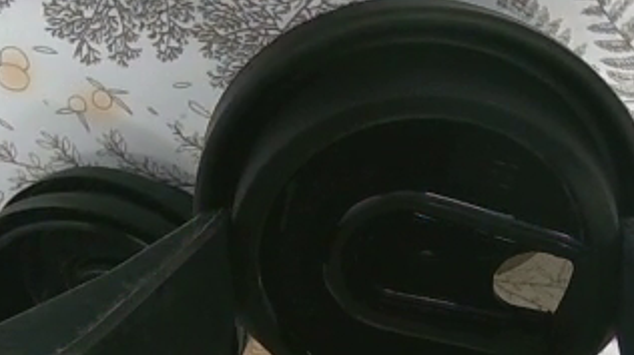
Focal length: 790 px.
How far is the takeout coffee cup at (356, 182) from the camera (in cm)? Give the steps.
True span ≈ 7.9 cm
Opposite edges: (211, 125), (617, 287)
Apparent span = √((617 − 211)² + (287 − 125)²) = 437 px
Depth = focal length × true span / apparent span = 790 × 7.9 / 437 = 14.3 cm
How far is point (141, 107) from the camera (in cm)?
25.5
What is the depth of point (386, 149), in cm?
13.3
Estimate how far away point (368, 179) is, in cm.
13.6
